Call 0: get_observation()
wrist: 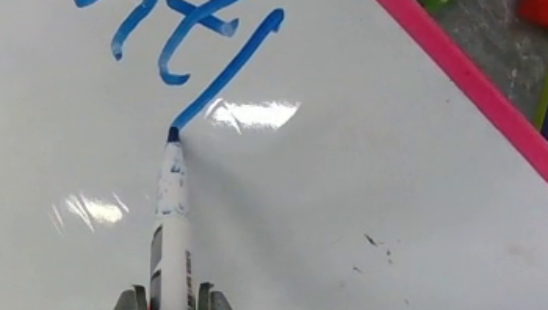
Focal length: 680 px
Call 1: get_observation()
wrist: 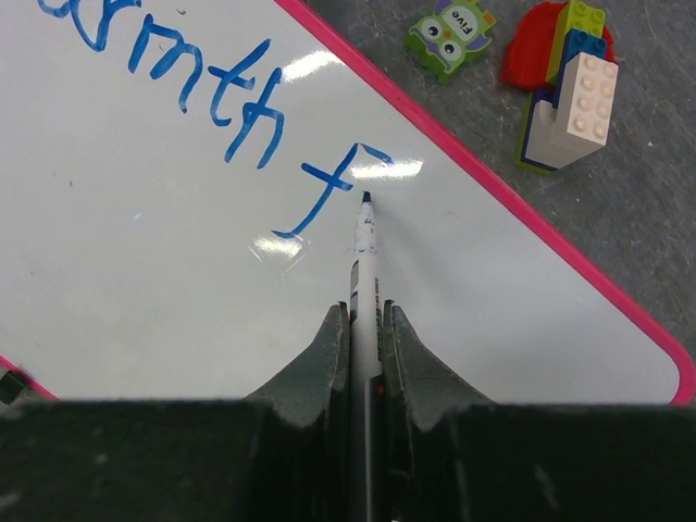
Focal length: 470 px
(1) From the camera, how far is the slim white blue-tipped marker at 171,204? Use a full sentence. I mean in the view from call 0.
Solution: The camera sees the slim white blue-tipped marker at 171,204 at a depth of 15.6 cm.
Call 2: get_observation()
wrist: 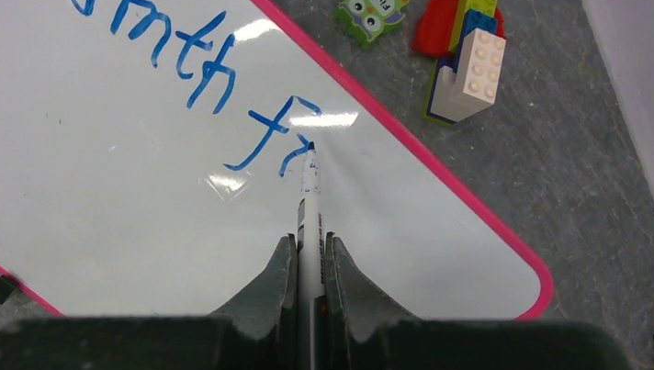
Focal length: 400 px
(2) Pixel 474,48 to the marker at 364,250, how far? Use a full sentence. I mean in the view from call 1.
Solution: Measured in 3D, the distance from pixel 474,48 to the marker at 364,250 is 29.5 cm.
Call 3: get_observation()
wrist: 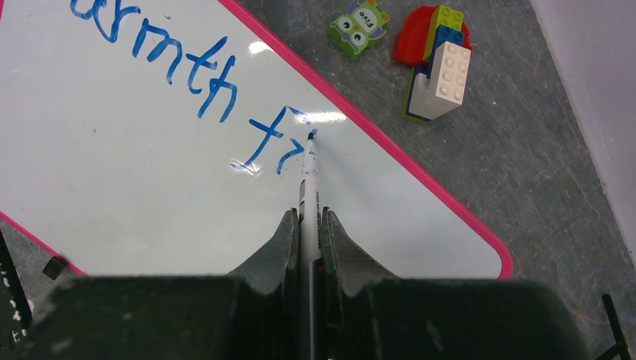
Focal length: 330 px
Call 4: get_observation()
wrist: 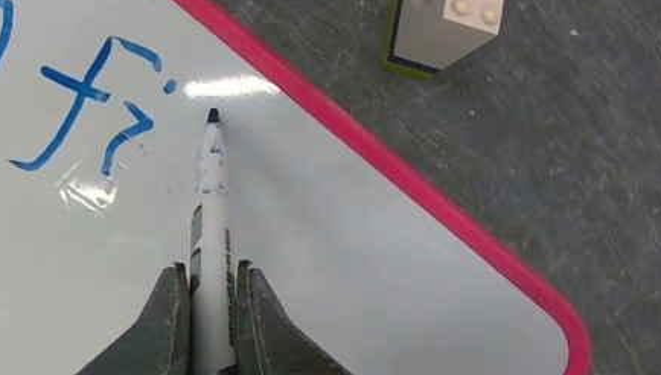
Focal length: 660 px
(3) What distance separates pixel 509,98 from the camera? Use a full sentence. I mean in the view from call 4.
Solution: The distance between the lens and pixel 509,98 is 44.2 cm.
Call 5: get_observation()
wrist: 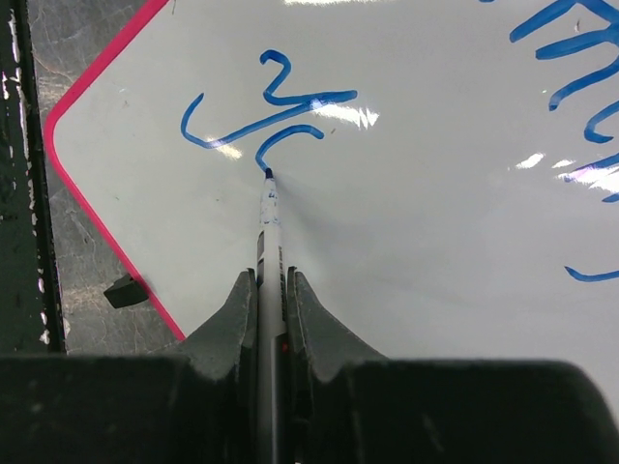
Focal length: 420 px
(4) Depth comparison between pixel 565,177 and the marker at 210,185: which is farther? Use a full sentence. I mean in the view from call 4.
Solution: Seen from the camera, of pixel 565,177 and the marker at 210,185 the further one is pixel 565,177.
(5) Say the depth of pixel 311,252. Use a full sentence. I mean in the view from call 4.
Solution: Pixel 311,252 has a depth from the camera of 19.7 cm.
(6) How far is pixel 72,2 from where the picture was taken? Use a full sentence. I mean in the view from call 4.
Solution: From where the picture was taken, pixel 72,2 is about 17.3 cm away.
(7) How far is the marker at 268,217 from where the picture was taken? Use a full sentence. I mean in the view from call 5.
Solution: The distance from the camera to the marker at 268,217 comes out to 15.9 cm.
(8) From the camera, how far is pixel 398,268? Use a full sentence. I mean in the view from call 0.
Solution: Pixel 398,268 appears at a camera distance of 18.1 cm.
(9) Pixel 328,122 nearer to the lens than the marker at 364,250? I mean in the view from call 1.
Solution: No
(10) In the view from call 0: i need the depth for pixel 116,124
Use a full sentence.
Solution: The distance between the lens and pixel 116,124 is 18.7 cm.
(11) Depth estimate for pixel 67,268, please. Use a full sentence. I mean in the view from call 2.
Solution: The scene depth at pixel 67,268 is 26.8 cm.
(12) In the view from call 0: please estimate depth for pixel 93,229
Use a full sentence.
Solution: Seen from the camera, pixel 93,229 lies at a depth of 19.8 cm.
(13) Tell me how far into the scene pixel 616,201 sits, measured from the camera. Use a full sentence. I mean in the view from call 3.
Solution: Judging by eye, pixel 616,201 is 46.4 cm from the camera.
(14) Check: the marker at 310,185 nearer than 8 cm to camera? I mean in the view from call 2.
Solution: No
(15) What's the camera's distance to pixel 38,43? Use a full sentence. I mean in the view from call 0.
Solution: The distance between the lens and pixel 38,43 is 18.5 cm.
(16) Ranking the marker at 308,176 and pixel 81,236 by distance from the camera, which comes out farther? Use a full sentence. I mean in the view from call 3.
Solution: For the marker at 308,176 versus pixel 81,236, the deeper object is pixel 81,236.
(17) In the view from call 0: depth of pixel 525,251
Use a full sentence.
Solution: The distance from the camera to pixel 525,251 is 17.3 cm.
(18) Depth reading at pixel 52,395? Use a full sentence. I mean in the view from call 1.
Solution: The distance from the camera to pixel 52,395 is 29.9 cm.
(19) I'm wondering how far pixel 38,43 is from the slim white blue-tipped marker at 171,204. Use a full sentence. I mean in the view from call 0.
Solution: A straight line from the slim white blue-tipped marker at 171,204 to pixel 38,43 would be 6.6 cm long.
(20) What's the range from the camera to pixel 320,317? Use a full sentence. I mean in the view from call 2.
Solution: The depth of pixel 320,317 is 8.2 cm.
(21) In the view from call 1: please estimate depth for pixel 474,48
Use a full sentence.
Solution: Judging by eye, pixel 474,48 is 37.6 cm from the camera.
